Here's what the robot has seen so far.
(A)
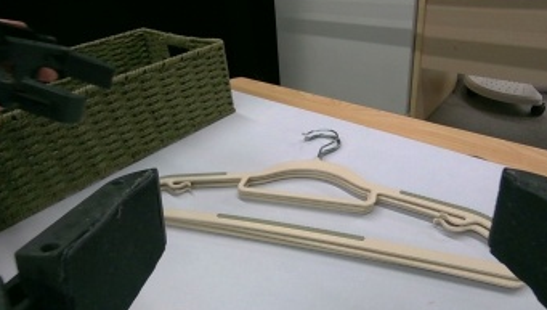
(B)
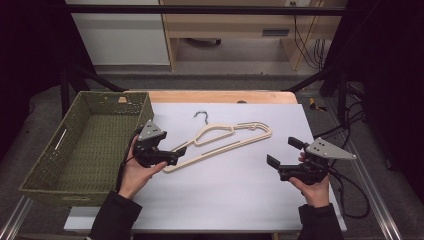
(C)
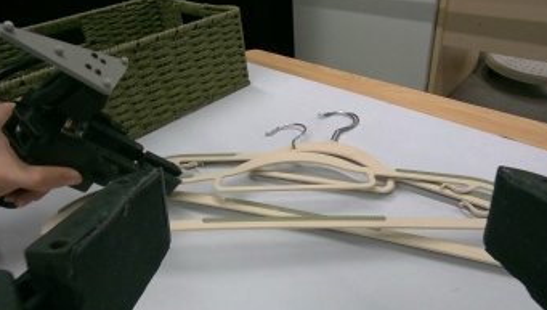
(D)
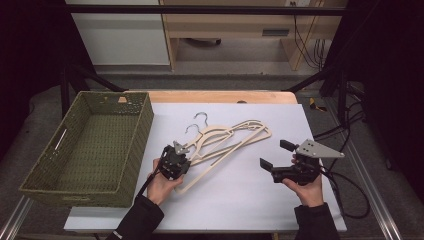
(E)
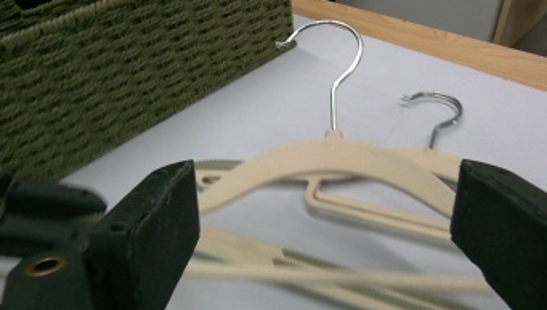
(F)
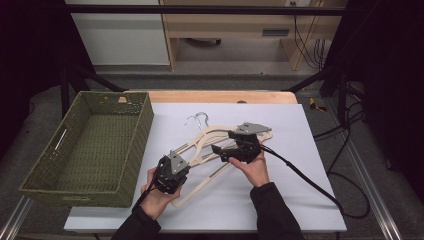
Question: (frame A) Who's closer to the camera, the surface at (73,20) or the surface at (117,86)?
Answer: The surface at (117,86) is nearer the lens.

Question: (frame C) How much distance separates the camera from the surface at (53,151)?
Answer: Estimated at 0.276 m.

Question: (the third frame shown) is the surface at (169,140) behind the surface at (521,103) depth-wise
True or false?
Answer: False.

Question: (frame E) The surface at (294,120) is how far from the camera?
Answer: I'd say 0.326 m.

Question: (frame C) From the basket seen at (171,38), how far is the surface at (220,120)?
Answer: Roughly 0.123 m.

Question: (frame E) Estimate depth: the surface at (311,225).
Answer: Around 0.240 m.

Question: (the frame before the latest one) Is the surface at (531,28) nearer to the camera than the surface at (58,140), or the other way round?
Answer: The surface at (58,140) sits closer.

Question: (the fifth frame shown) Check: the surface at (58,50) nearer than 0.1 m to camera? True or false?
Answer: False.

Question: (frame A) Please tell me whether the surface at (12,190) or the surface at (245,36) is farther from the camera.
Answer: The surface at (245,36) lies farther out.

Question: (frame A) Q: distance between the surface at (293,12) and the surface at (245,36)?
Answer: roughly 0.271 m

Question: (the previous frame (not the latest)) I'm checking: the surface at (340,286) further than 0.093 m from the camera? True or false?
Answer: True.

